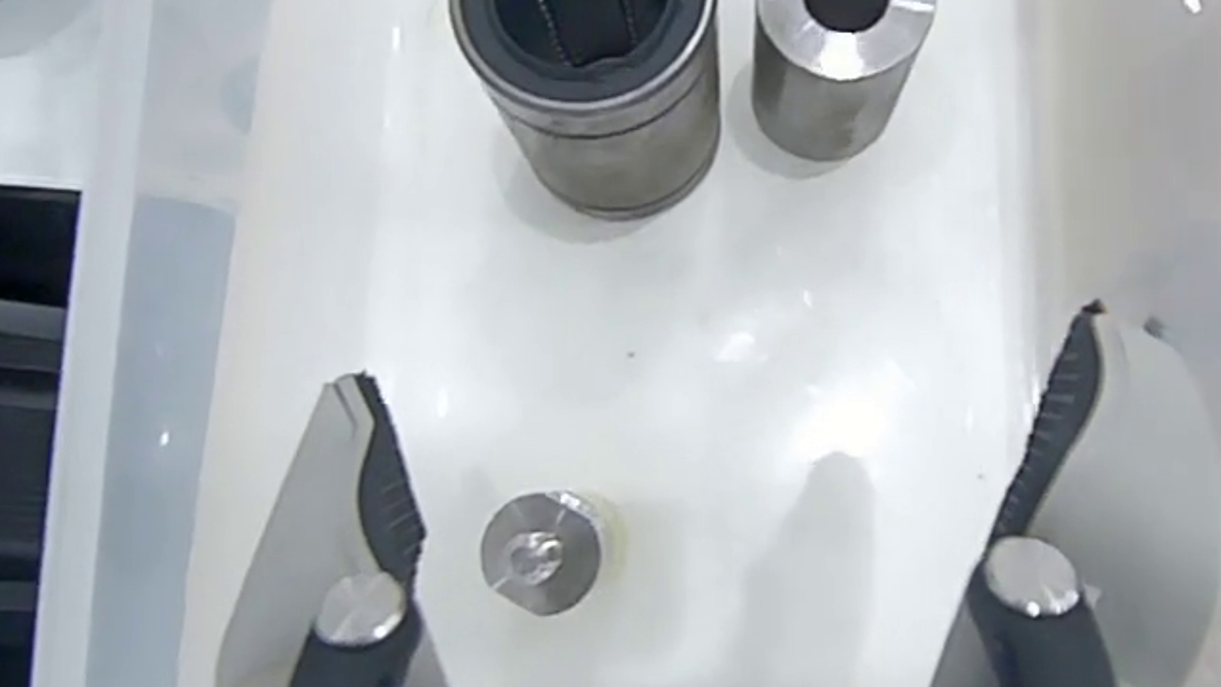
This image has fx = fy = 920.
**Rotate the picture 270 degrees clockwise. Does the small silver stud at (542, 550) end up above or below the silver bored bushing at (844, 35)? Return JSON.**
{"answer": "below"}

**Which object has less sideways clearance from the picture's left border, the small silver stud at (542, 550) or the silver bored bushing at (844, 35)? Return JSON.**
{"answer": "the small silver stud"}

